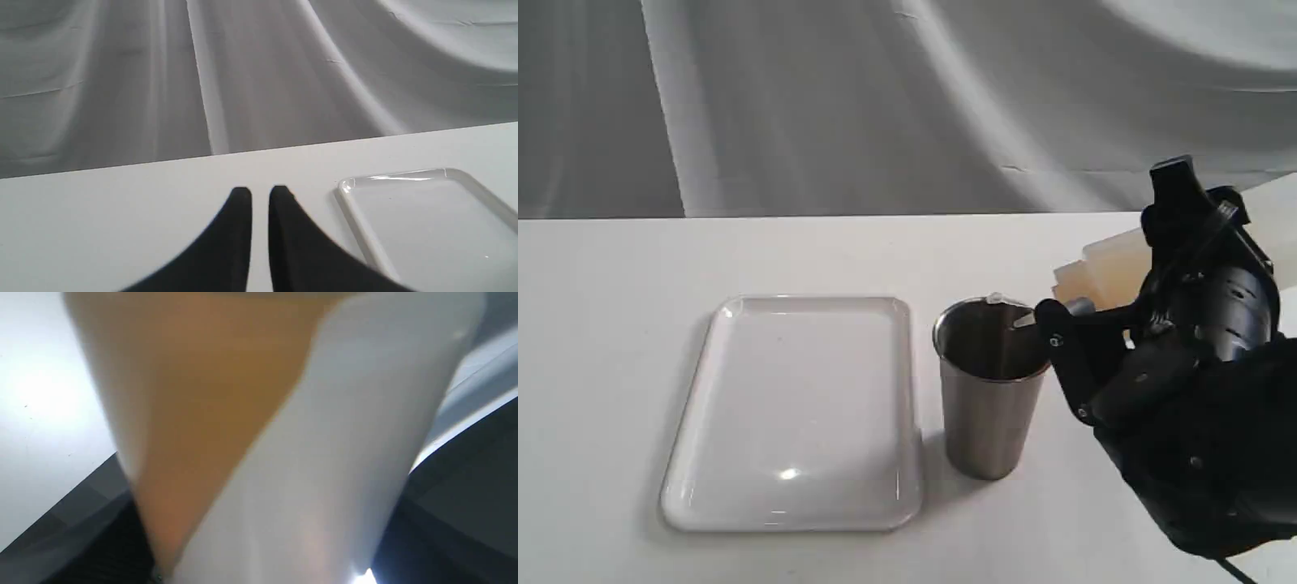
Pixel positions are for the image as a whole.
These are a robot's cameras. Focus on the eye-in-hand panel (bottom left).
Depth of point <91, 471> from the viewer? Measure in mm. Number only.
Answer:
515
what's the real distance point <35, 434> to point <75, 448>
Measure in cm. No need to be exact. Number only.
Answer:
9
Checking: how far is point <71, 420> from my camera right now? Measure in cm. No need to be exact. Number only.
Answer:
38
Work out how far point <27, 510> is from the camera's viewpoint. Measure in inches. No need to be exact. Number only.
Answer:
16
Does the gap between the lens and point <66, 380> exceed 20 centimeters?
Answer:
Yes.
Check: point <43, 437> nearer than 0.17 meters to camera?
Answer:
No.
